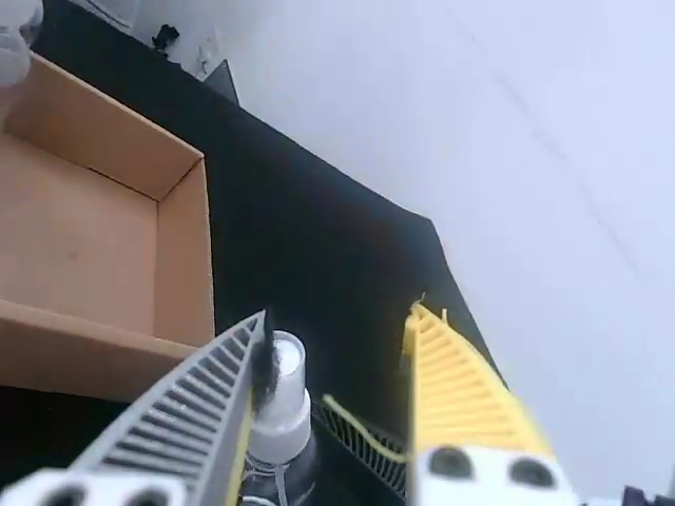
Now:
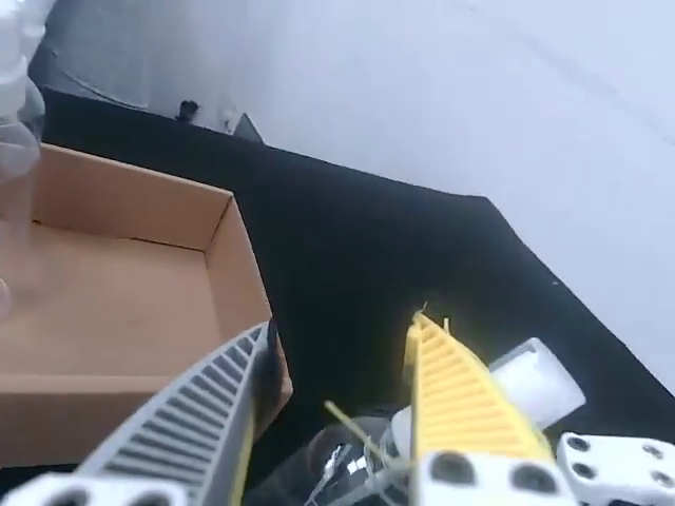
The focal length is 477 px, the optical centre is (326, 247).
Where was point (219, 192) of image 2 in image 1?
[190, 150]
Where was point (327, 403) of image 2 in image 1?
hidden
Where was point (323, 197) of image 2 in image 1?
[285, 180]
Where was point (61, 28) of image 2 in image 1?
out of view
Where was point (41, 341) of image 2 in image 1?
out of view
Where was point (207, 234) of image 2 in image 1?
[166, 186]
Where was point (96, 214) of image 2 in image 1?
[59, 135]
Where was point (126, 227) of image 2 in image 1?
[86, 156]
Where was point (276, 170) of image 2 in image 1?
[247, 140]
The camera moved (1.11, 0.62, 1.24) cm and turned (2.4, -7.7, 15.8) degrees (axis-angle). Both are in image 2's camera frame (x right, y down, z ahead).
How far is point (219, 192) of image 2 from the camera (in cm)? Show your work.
In image 1: (190, 150)
Lens distortion: small
Without the rotation = (190, 150) rotated by (-2.4, 7.7, -15.8) degrees = (239, 204)
Shift in x = 239 - 219 = 20 px
Pixels from centre = 239 - 326 = -87 px
Depth = (focal length · move right - pixels from centre · move ahead) / shift = (477 · 1.11 - (-87) · 1.24) / 20 = (529.47 - (-107.88)) / 20 = 637.35 / 20 = 31.9 cm
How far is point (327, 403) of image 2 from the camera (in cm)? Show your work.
In image 1: hidden, so can't triangulate
Depth ≈ 27.7 cm
